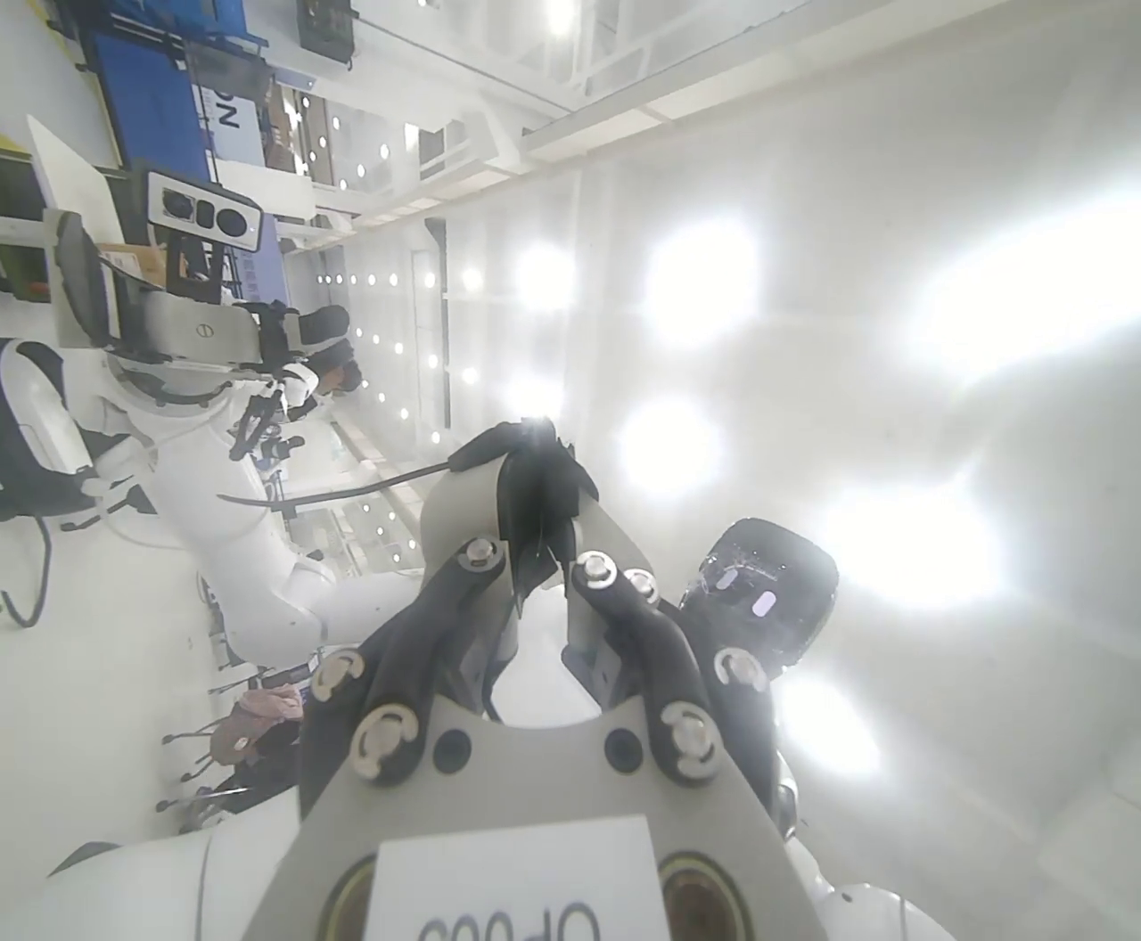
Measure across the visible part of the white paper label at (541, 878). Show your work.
Actual size ~ 3.3 cm
Opposite edges: (374, 878), (658, 878)
Size in pixels = 658 - 374 = 284 px
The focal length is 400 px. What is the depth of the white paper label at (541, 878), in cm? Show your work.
Distance = focal length * actual size / size in pixels = 400 * 3.3 / 284 = 4.6 cm
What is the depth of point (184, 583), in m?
3.929
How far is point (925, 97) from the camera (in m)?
2.962
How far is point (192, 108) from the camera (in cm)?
421.9
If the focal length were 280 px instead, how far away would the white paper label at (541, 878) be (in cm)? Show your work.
Distance = focal length * actual size / size in pixels = 280 * 3.3 / 284 = 3.3 cm
